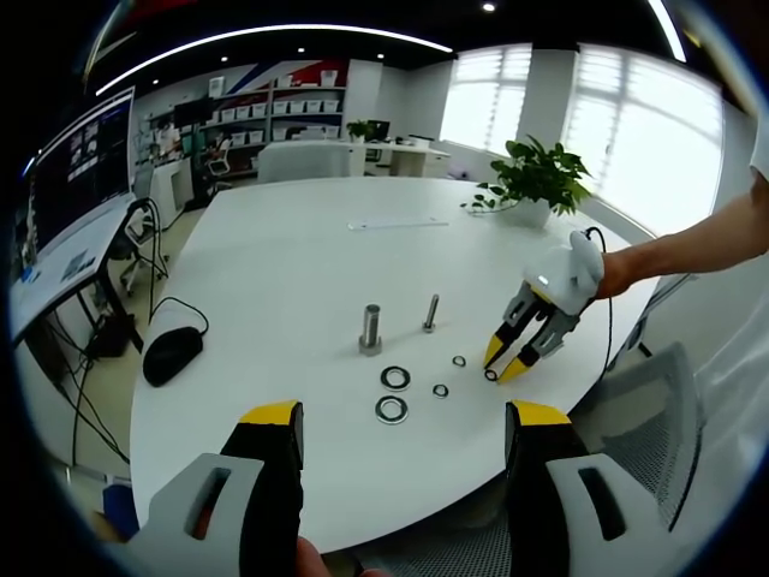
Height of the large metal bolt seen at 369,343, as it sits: 6.8 cm
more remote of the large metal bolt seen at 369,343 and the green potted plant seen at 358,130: The green potted plant
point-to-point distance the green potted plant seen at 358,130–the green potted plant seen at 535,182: 284.2 cm
